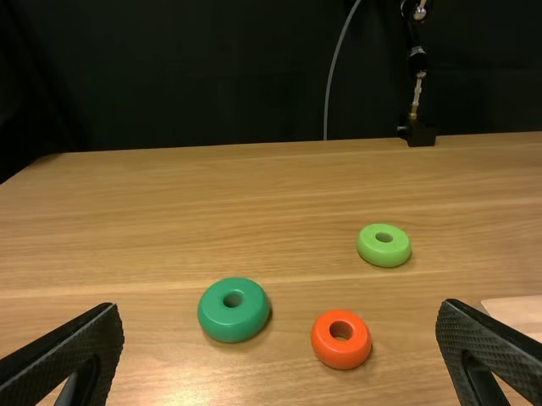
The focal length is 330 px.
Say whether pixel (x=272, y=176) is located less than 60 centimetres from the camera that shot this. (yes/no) yes
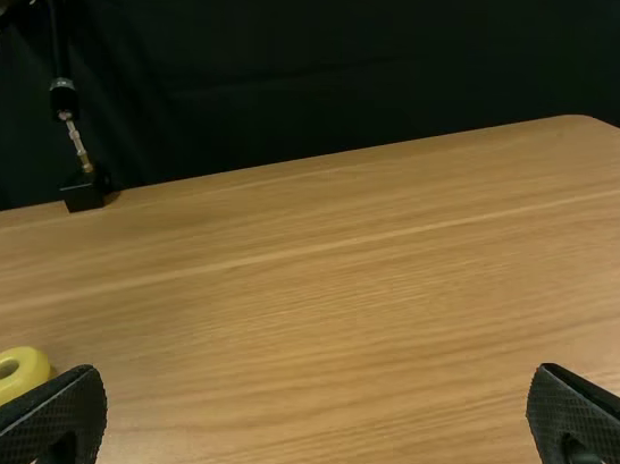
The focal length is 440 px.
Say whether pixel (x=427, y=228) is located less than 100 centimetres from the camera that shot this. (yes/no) yes
